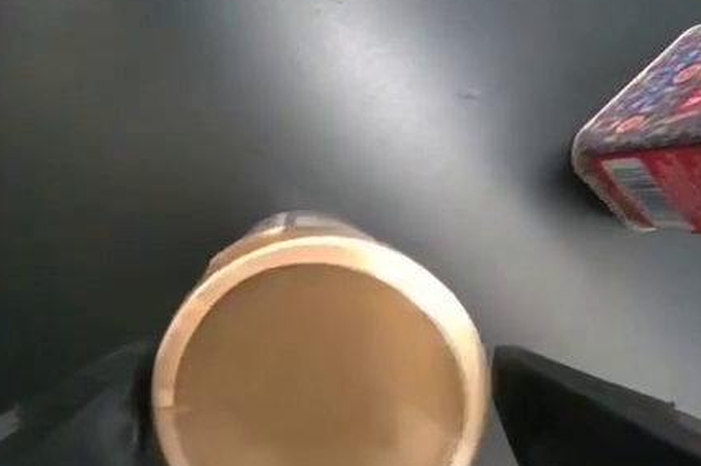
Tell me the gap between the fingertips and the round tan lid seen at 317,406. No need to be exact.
About 2 centimeters straight-line.
